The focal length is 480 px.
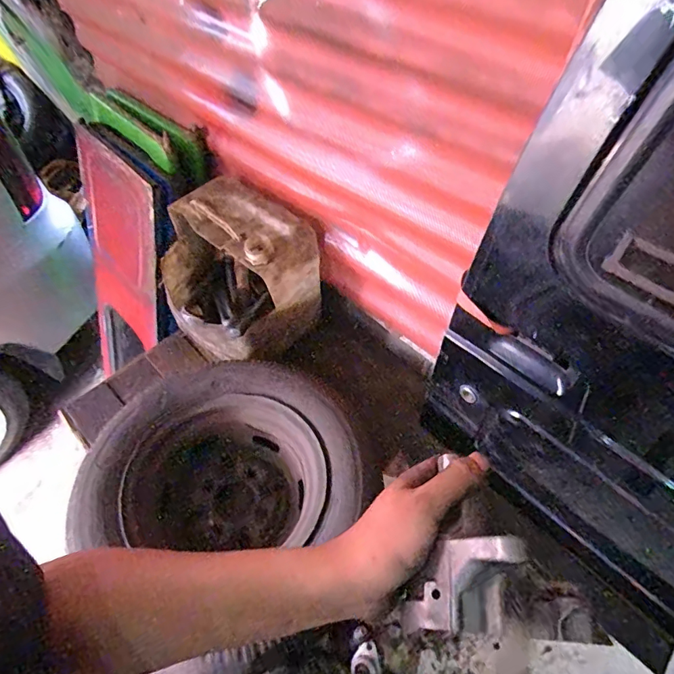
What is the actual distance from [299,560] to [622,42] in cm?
46.3

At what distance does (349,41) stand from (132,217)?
70.0 cm

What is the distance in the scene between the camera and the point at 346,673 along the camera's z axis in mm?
651

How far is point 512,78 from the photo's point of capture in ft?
1.791

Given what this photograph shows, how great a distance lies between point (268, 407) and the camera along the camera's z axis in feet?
2.865

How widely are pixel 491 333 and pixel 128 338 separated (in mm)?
1140

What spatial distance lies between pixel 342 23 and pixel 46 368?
55.94 inches

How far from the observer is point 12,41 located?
1.723 m

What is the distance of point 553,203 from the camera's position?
50.6 centimetres

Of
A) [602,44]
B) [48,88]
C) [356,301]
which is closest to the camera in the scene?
[602,44]

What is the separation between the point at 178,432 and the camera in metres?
0.822

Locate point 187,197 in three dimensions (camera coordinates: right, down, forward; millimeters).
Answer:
(-288, -270, 923)

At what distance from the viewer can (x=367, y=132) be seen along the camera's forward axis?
75.3 centimetres

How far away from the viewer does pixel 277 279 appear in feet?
2.830

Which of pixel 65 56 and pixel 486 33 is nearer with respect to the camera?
pixel 486 33

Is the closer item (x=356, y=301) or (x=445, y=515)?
(x=445, y=515)

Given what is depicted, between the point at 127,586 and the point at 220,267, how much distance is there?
2.619 ft

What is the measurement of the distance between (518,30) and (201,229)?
647mm

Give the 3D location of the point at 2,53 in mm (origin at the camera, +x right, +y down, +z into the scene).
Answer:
(-1365, -1155, 1952)

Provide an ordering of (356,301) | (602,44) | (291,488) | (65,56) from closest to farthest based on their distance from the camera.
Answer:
(602,44)
(291,488)
(356,301)
(65,56)

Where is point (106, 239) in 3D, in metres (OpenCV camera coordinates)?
(-0.583, -0.247, 1.211)

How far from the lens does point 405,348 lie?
3.325 feet

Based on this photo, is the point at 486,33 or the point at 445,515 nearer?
the point at 445,515
